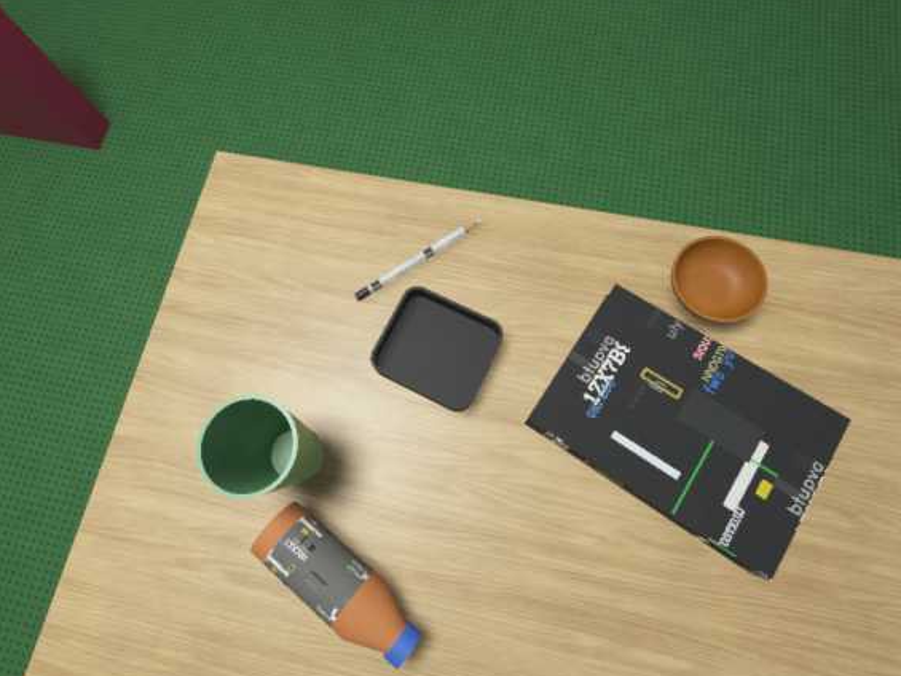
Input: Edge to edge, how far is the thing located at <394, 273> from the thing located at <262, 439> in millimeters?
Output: 125 millimetres
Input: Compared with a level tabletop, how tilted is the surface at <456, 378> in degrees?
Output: 0°
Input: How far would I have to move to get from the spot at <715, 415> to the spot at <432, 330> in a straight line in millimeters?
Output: 246 millimetres
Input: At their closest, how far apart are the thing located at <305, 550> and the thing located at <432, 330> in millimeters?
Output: 126 millimetres
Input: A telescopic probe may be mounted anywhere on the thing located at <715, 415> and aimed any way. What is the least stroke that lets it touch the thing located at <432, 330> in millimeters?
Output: 49 millimetres
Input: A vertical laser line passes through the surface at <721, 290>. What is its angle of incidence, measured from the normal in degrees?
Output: 0°
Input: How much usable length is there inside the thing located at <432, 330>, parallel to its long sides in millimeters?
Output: 92 millimetres
